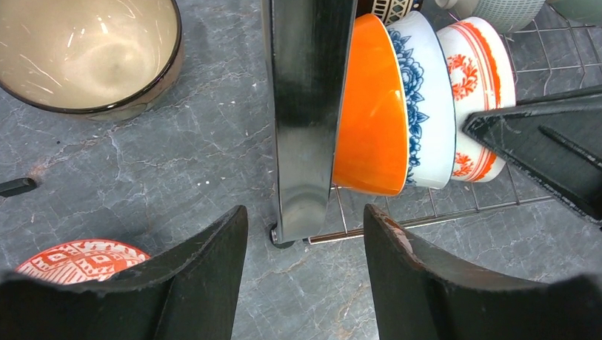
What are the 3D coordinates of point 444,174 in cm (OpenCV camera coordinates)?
(8.4, 0.3, 18.4)

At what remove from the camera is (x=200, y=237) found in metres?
0.104

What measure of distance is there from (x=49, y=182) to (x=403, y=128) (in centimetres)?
27.7

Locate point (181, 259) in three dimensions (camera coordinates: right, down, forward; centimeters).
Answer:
(-3.2, 2.4, 8.6)

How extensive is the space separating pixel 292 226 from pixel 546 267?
0.303m

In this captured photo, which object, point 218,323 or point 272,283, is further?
point 272,283

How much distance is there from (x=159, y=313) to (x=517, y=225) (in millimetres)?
347

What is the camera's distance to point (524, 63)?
350mm

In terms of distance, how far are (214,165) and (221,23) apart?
0.463 ft

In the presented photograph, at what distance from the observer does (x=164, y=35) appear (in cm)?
25.3

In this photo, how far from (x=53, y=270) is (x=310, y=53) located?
0.781 feet

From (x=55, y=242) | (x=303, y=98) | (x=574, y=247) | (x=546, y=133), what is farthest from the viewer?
(x=574, y=247)

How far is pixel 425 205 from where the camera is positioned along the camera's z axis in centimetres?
30.0

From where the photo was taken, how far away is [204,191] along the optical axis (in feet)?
0.909

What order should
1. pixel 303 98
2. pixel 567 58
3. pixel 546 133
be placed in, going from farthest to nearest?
1. pixel 567 58
2. pixel 546 133
3. pixel 303 98

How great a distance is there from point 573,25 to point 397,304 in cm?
45.8

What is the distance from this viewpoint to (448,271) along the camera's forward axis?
7.3 cm

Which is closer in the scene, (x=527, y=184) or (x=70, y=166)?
(x=70, y=166)

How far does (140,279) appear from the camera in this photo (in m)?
0.070

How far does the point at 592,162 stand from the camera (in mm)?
153

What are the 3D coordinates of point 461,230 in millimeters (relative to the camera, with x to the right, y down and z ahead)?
(153, 58, 300)

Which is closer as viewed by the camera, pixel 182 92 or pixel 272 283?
pixel 272 283

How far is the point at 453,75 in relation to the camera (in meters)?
0.179
